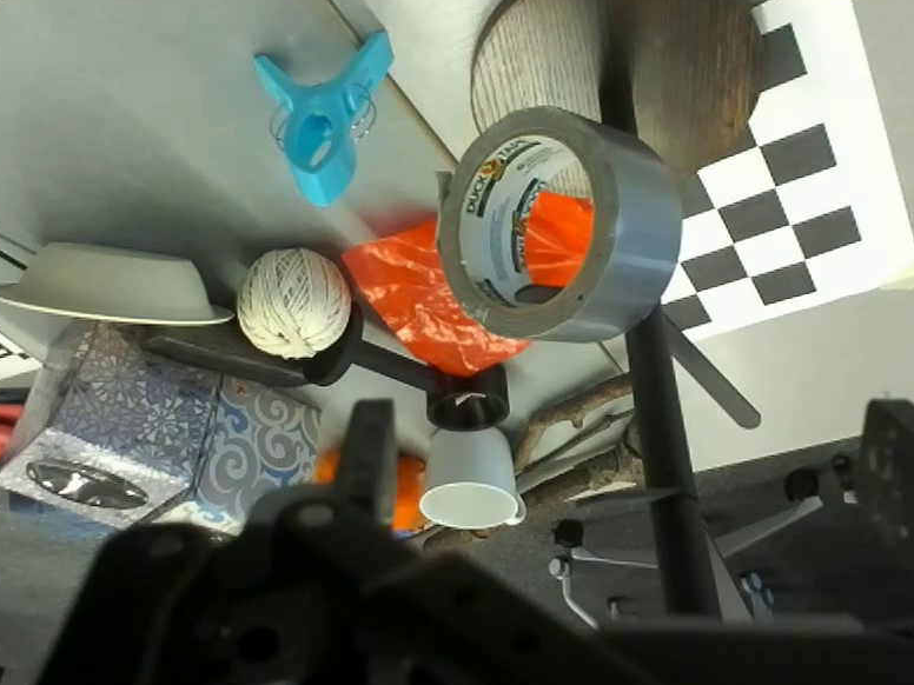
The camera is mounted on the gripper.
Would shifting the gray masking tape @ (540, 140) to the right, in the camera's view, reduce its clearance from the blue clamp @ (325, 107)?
no
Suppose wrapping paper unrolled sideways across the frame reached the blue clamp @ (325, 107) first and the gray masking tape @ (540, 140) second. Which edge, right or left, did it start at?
left
